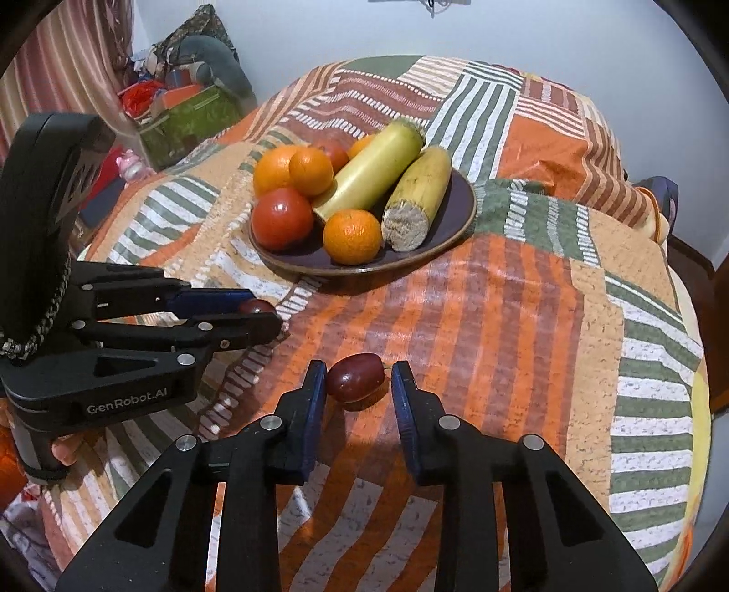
* **depth excess of the cloth-covered table at pixel x=524, y=318 over the spot at x=128, y=394:** 78mm
* **the plate at pixel x=463, y=214 depth:** 186mm
* **depth of the spot at x=297, y=510:** 99mm
* **the spot at x=538, y=159 distance to camera:** 233mm
* **the spot at x=564, y=278 range from camera:** 155mm
* **the spot at x=196, y=385 camera distance:** 90mm
* **foreground pick, the spot at x=557, y=331 vs the spot at x=577, y=208:** The spot at x=557, y=331
* **the spot at x=577, y=208 to the plate at pixel x=463, y=214 dist:** 128mm
